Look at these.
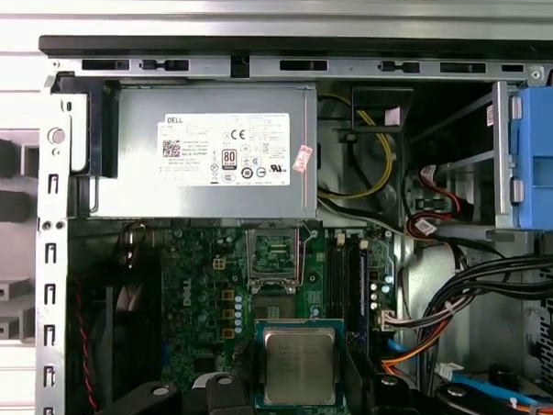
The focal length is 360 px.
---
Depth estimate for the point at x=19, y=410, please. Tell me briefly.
About 35.9 centimetres from the camera.
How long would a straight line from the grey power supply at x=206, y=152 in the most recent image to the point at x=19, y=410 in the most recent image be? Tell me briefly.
Somewhere around 35.2 centimetres.
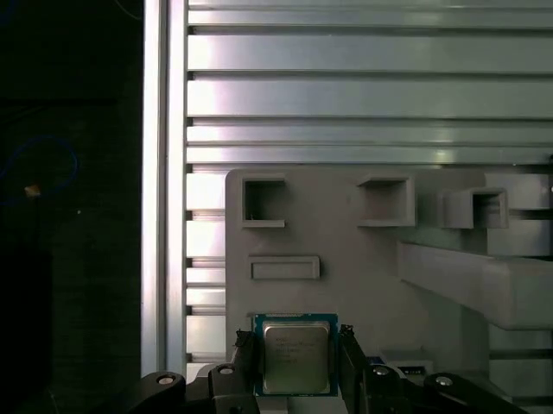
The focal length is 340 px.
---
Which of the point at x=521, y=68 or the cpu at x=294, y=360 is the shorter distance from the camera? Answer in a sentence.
That's the cpu at x=294, y=360.
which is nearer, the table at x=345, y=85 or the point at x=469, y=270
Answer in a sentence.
The point at x=469, y=270 is in front.
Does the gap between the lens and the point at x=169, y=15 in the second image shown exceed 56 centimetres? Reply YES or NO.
NO
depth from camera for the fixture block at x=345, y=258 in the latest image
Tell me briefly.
Somewhere near 28.1 centimetres.
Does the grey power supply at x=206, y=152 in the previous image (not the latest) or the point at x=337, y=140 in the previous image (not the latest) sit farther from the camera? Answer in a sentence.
That would be the point at x=337, y=140 in the previous image (not the latest).
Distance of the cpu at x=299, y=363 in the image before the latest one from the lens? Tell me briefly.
14.9 centimetres.
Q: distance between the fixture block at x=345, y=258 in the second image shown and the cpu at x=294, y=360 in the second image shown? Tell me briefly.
Around 14.4 centimetres.
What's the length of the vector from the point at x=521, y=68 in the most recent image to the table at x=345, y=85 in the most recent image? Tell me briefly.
Roughly 15.6 centimetres in a straight line.
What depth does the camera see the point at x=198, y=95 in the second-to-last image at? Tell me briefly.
Estimated at 21.4 centimetres.
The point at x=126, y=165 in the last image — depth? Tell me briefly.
Around 113.2 centimetres.
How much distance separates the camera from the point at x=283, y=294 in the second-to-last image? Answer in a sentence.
I'd say 35.0 centimetres.
